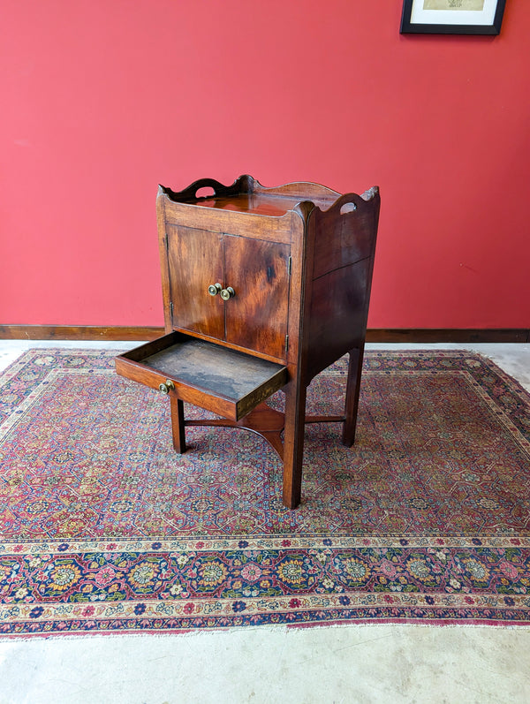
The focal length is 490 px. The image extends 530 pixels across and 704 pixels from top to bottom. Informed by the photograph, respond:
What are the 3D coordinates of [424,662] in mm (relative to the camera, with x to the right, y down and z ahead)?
(417, 813, 1279)

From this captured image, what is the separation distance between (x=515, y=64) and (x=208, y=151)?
1678 mm

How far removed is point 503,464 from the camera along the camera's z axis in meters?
2.03

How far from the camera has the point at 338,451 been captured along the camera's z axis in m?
2.11

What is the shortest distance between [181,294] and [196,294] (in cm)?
7

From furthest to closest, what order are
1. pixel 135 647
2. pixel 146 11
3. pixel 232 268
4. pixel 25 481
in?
pixel 146 11 → pixel 25 481 → pixel 232 268 → pixel 135 647

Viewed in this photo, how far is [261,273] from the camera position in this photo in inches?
59.4

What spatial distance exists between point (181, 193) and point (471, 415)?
5.50 feet

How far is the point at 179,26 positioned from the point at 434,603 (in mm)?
2785

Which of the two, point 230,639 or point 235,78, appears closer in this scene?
point 230,639

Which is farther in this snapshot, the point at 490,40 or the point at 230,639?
the point at 490,40

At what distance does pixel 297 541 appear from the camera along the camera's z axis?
1.64 m

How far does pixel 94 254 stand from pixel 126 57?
42.0 inches

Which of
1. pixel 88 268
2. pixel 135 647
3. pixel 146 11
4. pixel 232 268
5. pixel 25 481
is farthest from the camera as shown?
pixel 88 268

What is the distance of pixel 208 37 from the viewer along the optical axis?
2514 millimetres

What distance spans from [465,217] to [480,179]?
22 cm

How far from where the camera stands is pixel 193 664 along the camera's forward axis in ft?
4.17

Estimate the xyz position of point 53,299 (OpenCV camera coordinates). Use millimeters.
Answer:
(-1316, -324, 3043)

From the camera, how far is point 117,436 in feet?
7.16

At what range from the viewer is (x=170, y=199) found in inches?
63.9

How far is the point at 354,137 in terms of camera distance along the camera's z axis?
268 cm

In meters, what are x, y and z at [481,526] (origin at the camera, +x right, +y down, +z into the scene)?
(0.76, 0.61, 1.72)
